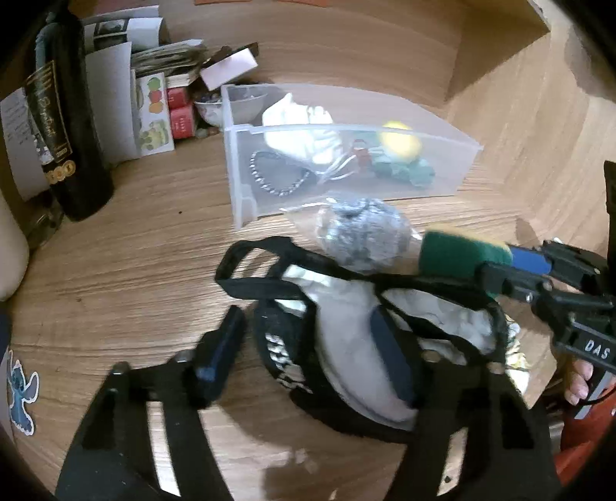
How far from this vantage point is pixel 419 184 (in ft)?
0.694

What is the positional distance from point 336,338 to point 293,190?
112 millimetres

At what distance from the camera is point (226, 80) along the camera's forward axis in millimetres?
237

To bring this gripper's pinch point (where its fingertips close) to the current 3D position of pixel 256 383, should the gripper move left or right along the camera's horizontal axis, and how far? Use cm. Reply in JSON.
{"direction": "left", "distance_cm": 2.5}

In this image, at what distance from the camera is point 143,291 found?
0.416 ft

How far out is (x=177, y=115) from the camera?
8.95 inches

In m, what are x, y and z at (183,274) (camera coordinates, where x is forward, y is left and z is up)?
(0.140, 0.081, -0.017)

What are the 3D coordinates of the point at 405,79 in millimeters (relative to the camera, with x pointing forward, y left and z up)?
(361, -202, 345)

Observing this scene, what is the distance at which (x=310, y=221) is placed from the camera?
18.7 cm

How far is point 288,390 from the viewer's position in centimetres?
10.2

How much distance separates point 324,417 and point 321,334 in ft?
0.138

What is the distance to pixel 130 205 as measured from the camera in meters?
0.179

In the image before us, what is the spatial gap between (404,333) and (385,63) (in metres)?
0.468

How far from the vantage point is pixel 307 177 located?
164 millimetres

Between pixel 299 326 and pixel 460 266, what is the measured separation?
0.104 m

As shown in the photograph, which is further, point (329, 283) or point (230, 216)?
point (230, 216)

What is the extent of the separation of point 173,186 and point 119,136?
0.395ft

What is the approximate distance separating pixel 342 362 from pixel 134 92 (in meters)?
0.317

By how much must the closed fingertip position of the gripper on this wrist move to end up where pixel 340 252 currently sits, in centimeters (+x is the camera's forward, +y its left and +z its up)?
(0.5, -2.0, 3.3)

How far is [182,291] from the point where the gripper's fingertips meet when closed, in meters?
0.079

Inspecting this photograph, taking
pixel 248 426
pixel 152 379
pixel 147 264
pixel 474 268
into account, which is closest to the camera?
pixel 152 379

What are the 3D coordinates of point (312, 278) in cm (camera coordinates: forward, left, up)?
(12.0, -0.3, -1.5)

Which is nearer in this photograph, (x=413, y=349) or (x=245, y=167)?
(x=413, y=349)

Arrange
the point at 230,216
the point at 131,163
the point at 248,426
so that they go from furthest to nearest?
the point at 131,163 → the point at 230,216 → the point at 248,426

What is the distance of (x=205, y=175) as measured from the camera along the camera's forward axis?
0.716 ft

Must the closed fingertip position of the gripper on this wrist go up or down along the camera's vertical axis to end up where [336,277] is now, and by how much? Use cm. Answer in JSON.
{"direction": "up", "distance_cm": 2.0}

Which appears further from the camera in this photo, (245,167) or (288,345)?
(245,167)
